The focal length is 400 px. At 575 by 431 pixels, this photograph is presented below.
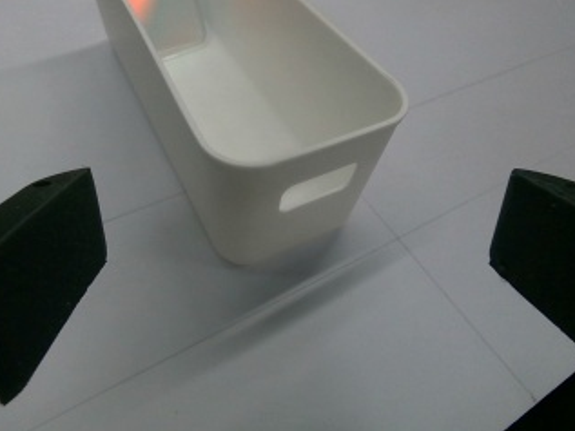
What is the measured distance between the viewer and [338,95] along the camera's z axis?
0.220 meters

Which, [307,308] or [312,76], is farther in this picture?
[312,76]

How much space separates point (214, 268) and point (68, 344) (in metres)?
0.083

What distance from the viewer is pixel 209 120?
29.1cm

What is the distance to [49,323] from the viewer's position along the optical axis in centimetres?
6.8

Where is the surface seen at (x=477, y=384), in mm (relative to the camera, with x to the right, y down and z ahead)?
(96, 86, 202)

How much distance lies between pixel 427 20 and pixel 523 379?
0.350 meters

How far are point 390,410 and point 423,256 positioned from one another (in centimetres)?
9.2

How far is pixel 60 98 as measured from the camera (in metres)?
0.291

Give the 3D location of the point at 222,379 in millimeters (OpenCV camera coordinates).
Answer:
(-32, 80, 190)

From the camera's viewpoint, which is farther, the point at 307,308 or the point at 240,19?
the point at 240,19

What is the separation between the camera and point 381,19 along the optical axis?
402 millimetres

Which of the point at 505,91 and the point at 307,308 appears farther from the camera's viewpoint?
the point at 505,91

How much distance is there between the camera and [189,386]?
186 millimetres

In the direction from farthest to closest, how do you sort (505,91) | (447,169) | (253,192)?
(505,91) → (447,169) → (253,192)

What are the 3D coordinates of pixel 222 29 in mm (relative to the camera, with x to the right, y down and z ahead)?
(-55, -158, 331)

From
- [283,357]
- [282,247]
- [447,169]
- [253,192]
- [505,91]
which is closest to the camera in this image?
[253,192]

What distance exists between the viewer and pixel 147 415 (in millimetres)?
178

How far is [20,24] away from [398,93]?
1.156 feet

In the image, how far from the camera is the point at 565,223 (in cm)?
7.3

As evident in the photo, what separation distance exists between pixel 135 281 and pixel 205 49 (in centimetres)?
22.2

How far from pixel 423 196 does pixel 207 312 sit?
0.162 meters

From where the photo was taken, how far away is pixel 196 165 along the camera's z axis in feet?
0.567
